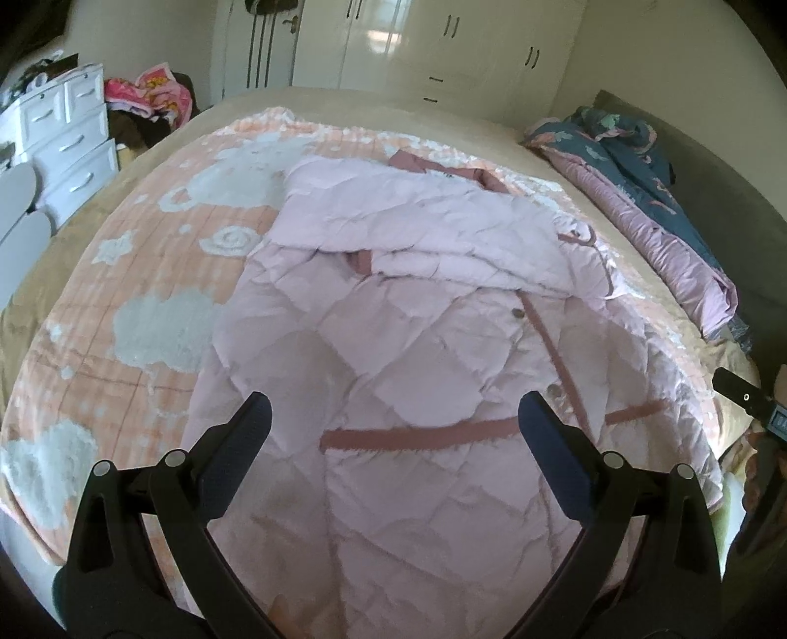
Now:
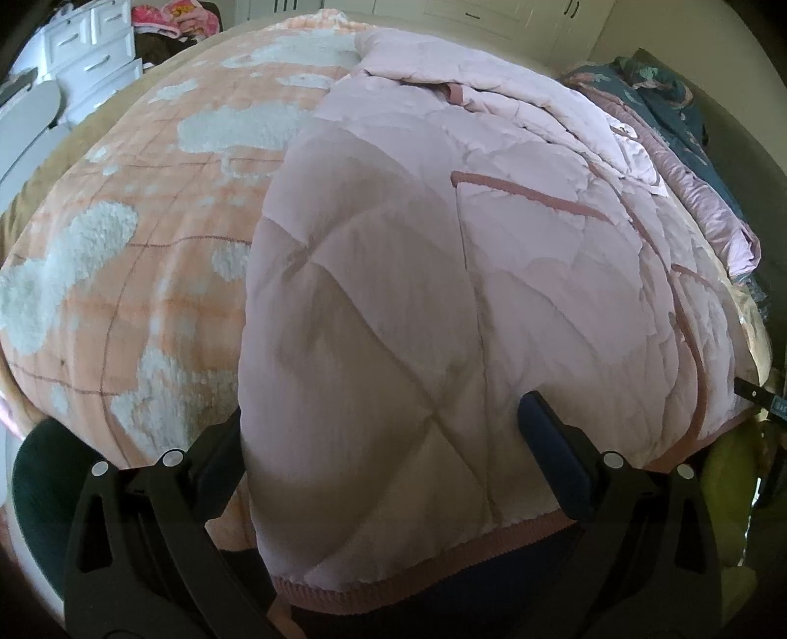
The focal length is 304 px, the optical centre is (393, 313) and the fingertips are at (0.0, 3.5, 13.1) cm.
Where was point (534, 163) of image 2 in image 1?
[431, 371]
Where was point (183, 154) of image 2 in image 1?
[119, 365]
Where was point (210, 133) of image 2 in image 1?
[139, 337]
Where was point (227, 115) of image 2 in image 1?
[153, 307]
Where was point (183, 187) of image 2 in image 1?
[123, 416]
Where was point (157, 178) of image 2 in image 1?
[103, 396]
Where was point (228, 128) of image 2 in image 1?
[153, 330]
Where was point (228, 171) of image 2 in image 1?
[154, 405]
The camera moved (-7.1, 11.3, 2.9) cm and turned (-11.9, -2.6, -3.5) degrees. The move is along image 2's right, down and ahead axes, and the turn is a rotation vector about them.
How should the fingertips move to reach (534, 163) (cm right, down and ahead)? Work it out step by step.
Same point in image 1: (431, 371)
Lens distortion: too large to triangulate
Estimated depth ≈ 19.7 cm
Right of the camera ≈ 11.0 cm
Down from the camera ≈ -11.6 cm
From the fingertips = (right, down, depth) − fingertips = (11.0, -11.6, 19.7) − (0.0, 3.5, 13.1) = (11.0, -15.1, 6.6) cm
Would closing now pinch that exact spot? no
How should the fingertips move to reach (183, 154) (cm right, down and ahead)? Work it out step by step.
Same point in image 1: (119, 365)
Lens distortion: too large to triangulate
Estimated depth ≈ 16.4 cm
Right of the camera ≈ -15.9 cm
Down from the camera ≈ -12.0 cm
From the fingertips = (right, down, depth) − fingertips = (-15.9, -12.0, 16.4) − (0.0, 3.5, 13.1) = (-15.9, -15.5, 3.3) cm
Would closing now pinch that exact spot? no
